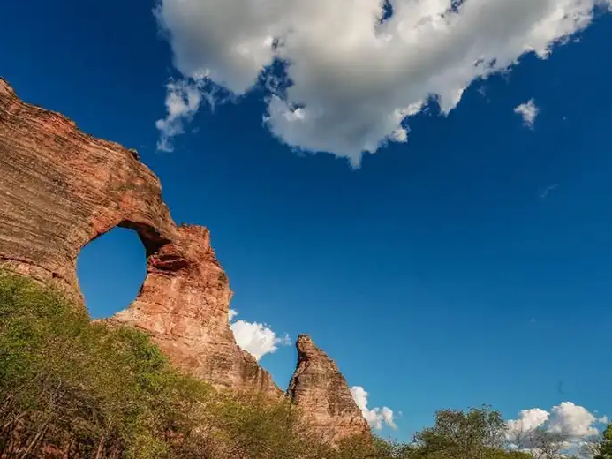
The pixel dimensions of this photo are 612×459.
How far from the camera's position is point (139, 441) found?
27.7 metres

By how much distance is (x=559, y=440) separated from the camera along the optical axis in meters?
67.1

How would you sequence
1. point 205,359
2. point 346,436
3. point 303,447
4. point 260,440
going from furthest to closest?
point 346,436
point 205,359
point 303,447
point 260,440

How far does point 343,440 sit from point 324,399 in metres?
20.5

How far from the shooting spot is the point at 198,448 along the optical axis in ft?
113

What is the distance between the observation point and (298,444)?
39.9 meters

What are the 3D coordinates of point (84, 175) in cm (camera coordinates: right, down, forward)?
(-2376, -580, 4963)

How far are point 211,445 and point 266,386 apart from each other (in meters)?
30.7

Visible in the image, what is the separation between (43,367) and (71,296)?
74.4 ft

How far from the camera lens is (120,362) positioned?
2976 centimetres

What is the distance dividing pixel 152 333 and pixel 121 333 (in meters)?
16.9

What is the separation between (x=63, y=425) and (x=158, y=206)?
110 ft

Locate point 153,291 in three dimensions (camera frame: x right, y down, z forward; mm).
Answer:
(-20066, 8191, 60688)

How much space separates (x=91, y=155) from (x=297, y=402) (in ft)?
159

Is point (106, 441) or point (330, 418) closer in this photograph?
point (106, 441)

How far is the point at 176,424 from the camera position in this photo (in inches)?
1309

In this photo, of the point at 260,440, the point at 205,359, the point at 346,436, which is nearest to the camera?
the point at 260,440

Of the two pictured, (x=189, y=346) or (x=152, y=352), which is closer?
(x=152, y=352)

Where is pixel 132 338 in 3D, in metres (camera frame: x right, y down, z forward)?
(-14.73, 9.29, 39.24)

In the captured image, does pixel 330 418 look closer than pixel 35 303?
No

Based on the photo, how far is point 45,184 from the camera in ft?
148

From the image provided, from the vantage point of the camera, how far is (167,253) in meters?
61.8

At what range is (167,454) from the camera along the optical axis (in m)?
32.5
